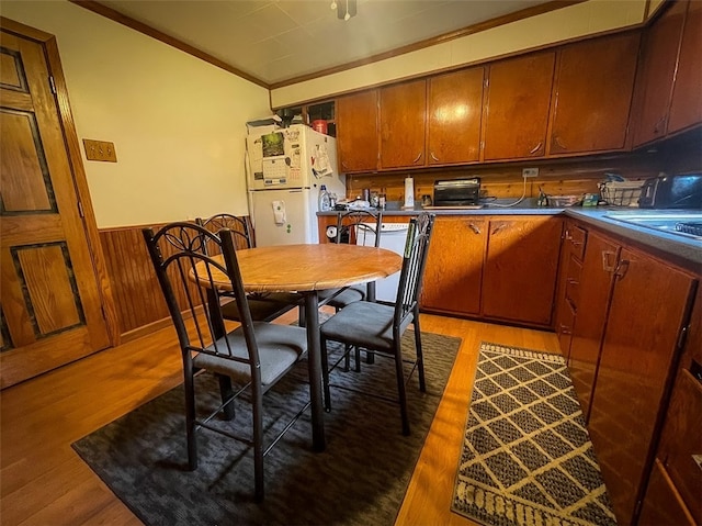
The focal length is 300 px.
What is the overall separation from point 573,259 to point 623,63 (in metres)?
1.51

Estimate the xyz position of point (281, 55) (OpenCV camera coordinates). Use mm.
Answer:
(-652, -1942, 2779)

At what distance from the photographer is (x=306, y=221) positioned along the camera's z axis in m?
2.86

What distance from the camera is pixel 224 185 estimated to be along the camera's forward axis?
2.94 m

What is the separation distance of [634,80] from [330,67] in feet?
8.16

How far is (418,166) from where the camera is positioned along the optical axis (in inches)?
111

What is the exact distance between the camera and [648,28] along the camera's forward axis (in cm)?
196

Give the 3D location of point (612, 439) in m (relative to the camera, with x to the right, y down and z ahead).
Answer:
(0.88, 0.59, 0.99)

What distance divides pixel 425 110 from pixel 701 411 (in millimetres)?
2700

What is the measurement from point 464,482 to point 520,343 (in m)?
1.30

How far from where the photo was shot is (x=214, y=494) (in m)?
1.07

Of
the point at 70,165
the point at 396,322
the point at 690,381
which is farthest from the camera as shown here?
the point at 70,165

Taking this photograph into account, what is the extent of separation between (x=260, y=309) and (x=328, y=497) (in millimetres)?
898

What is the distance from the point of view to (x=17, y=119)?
171 cm

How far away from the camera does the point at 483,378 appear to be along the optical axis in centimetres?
171

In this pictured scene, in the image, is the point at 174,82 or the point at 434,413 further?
the point at 174,82

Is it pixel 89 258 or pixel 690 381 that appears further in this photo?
pixel 89 258

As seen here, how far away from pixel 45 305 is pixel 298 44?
8.98 ft

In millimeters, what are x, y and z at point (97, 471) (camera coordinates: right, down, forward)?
(-1019, 836, 1190)

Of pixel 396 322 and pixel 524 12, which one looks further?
pixel 524 12

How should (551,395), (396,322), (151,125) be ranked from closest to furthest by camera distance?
(396,322) < (551,395) < (151,125)

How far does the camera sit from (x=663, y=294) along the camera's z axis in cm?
76

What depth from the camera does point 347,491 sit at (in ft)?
3.51
